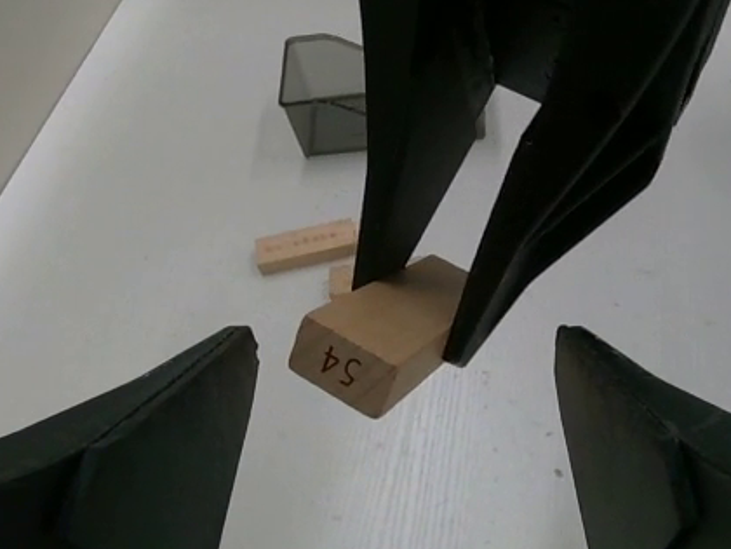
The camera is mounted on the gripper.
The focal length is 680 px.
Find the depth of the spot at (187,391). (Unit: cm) Somewhere near 12 centimeters.
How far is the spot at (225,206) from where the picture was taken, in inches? The depth is 22 inches.
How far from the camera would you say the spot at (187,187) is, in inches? Close to 23 inches.
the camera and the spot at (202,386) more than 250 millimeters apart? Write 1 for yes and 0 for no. 0
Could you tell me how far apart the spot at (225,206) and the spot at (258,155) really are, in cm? It comes to 6 centimeters.
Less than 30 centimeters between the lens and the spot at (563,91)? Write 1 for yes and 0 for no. 1
